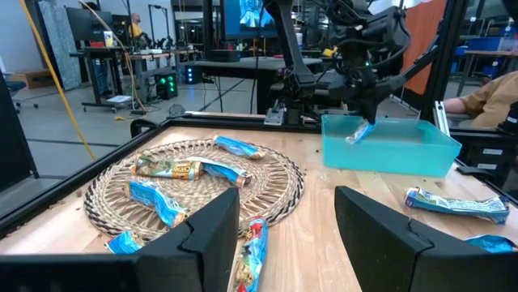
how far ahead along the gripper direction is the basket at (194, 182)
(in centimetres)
31.2 cm
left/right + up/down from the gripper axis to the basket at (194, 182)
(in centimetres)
left: 12.7 cm, down: 15.6 cm
